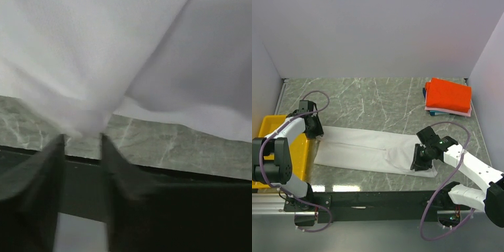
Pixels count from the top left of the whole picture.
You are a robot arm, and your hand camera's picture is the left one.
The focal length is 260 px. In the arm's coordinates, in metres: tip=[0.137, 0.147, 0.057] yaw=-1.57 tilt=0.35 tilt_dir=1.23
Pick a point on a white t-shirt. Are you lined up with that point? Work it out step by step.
White t-shirt: at (41, 31)
Going straight down, the gripper lands at: (103, 97)
Offset right in the picture ≈ -0.044 m
Offset up in the picture ≈ 0.039 m
Picture right, in the arm's axes = (cos(yaw), sin(yaw)) = (cos(-1.57), sin(-1.57)) = (0.001, -1.000)
Picture up, in the arm's axes = (-sin(yaw), cos(yaw)) = (1.000, 0.001)
Move = offset right · picture right + offset up · picture up = -0.044 · (0.001, -1.000) + 0.039 · (1.000, 0.001) = (0.039, 0.044) m
New position = tip + move = (0.137, 0.147) + (0.039, 0.044) = (0.176, 0.191) m
Distance to move = √(0.039² + 0.044²) = 0.059 m
Lined up (within 0.02 m)? 0.059 ≥ 0.02, so no
